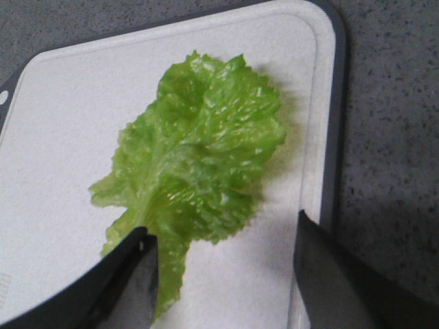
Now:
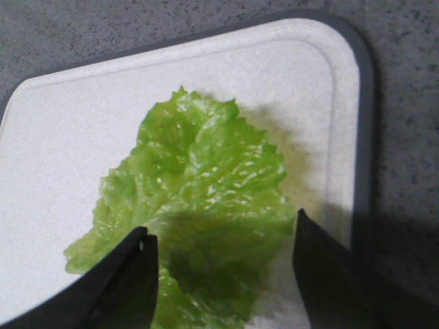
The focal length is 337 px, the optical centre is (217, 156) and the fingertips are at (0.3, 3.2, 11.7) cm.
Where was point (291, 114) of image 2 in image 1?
[284, 70]
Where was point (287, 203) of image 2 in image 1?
[280, 126]
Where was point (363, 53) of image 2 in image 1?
[339, 24]
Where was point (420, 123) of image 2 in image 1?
[377, 73]
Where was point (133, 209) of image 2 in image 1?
[151, 150]
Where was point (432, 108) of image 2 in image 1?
[386, 63]
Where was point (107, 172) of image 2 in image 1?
[124, 126]
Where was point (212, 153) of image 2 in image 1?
[223, 95]
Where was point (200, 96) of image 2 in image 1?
[210, 59]
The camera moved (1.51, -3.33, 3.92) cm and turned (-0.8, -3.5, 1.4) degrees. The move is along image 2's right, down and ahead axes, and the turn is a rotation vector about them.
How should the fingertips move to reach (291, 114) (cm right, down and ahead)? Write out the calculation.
Same point in image 1: (284, 70)
Lens distortion: small
With the camera's turn undone = (284, 70) rotated by (0.8, 3.5, -1.4) degrees = (304, 62)
Disparity in y = 62 - 114 = -52 px
Pixels from centre = 62 - 156 = -94 px
Depth = (focal length × move down - pixels from centre × move ahead) / disparity = (337 × (-3.33) - (-94) × 3.92) / (-52) = (-1122.21 - (-368.48)) / (-52) = -753.73 / (-52) = 14.5 cm
Right of the camera = (x - centre x) × depth / focal length = (291 - 217) × 14.5 / 337 = 3.2 cm
Down from the camera = (y - centre y) × depth / focal length = (114 - 156) × 14.5 / 337 = -1.8 cm
From the fingertips = (right, down, depth) - fingertips = (3.2, -1.8, 14.5) - (0.3, 3.2, 11.7) = (2.9, -5.0, 2.8) cm
Would the fingertips close on that exact spot? no
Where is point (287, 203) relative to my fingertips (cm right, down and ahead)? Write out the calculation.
Same point in image 1: (280, 126)
Lens distortion: small
With the camera's turn undone = (280, 126) rotated by (0.8, 3.5, -1.4) degrees = (301, 119)
Disparity in y = 119 - 203 = -84 px
Pixels from centre = 119 - 156 = -37 px
Depth = (focal length × move down - pixels from centre × move ahead) / disparity = (337 × (-3.33) - (-37) × 3.92) / (-84) = (-1122.21 - (-145.04)) / (-84) = -977.17 / (-84) = 11.6 cm
Right of the camera = (x - centre x) × depth / focal length = (287 - 217) × 11.6 / 337 = 2.4 cm
Down from the camera = (y - centre y) × depth / focal length = (203 - 156) × 11.6 / 337 = 1.6 cm
From the fingertips = (right, down, depth) - fingertips = (2.4, 1.6, 11.6) - (0.3, 3.2, 11.7) = (2.1, -1.6, -0.1) cm
Would the fingertips close on that exact spot? maybe
